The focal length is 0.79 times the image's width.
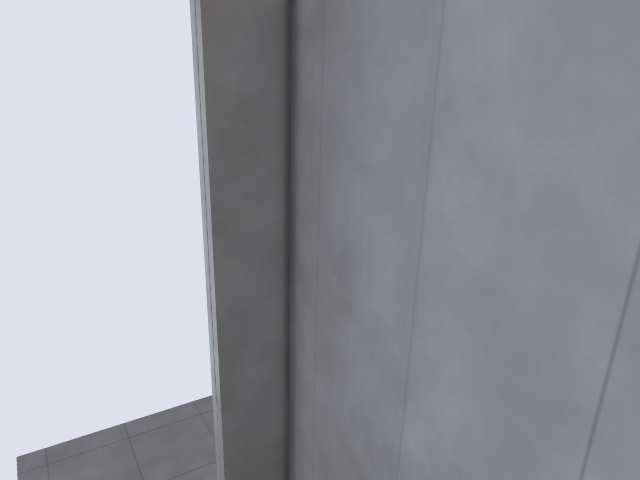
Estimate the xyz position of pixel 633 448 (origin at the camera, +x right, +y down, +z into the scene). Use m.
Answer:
(0.323, 0.215, 0.524)

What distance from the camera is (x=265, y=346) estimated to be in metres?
1.198

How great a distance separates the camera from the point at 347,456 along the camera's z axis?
106.7cm

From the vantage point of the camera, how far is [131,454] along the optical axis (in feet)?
6.575

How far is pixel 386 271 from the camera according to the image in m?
0.846

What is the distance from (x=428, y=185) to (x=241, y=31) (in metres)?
0.482

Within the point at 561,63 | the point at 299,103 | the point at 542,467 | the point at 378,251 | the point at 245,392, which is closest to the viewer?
the point at 561,63

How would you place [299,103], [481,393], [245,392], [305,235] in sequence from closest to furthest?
[481,393]
[299,103]
[305,235]
[245,392]

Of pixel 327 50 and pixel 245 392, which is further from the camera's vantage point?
pixel 245 392

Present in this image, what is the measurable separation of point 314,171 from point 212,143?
0.669 feet

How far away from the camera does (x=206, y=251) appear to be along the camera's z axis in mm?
1091

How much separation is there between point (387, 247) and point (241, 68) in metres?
0.445

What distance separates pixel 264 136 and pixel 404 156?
0.371 m

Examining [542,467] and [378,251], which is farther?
[378,251]

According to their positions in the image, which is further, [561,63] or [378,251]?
[378,251]

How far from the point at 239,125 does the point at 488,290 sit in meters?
0.583

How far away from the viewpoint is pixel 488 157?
2.054ft

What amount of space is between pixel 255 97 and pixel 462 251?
53.2 centimetres

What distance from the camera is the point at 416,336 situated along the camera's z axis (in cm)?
80.4

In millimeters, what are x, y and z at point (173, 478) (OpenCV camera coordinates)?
(-546, 889, 1897)

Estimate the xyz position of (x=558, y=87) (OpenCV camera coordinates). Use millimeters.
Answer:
(250, -160, 533)

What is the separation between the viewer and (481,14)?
60.2cm

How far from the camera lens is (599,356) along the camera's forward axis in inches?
21.27
